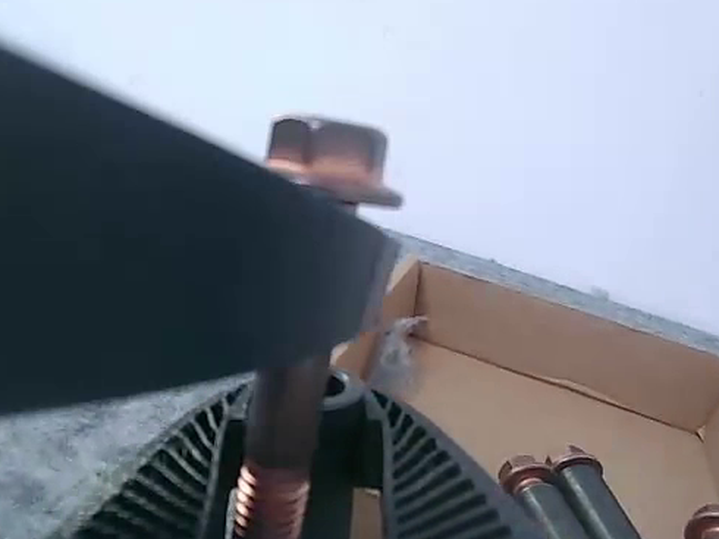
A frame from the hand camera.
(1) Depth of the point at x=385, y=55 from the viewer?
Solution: ~0.44 meters.
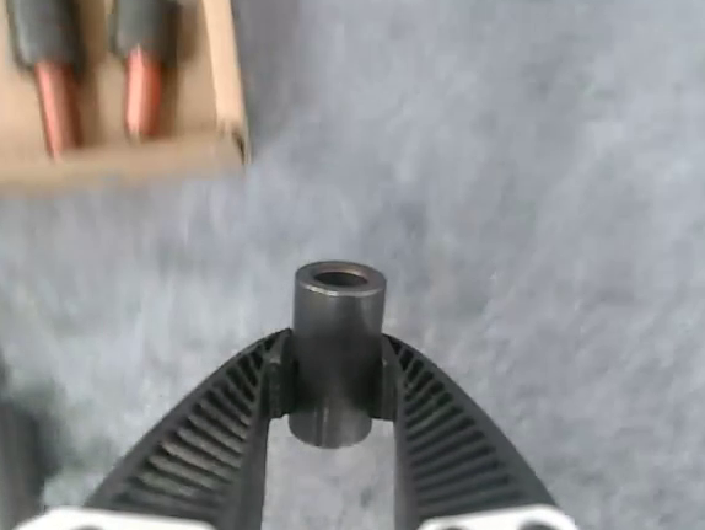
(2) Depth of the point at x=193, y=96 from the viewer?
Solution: ~0.17 meters.
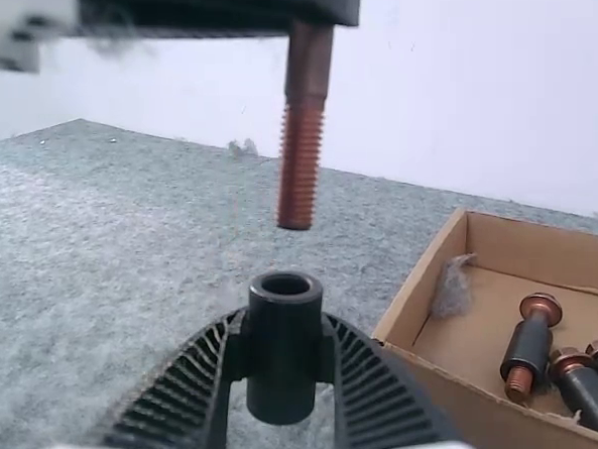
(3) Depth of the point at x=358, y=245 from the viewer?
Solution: ~0.36 meters.
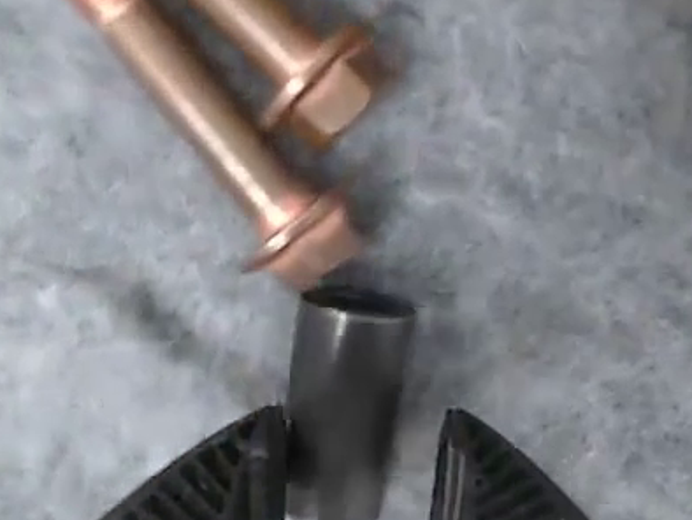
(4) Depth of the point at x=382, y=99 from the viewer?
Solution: ~0.13 meters.
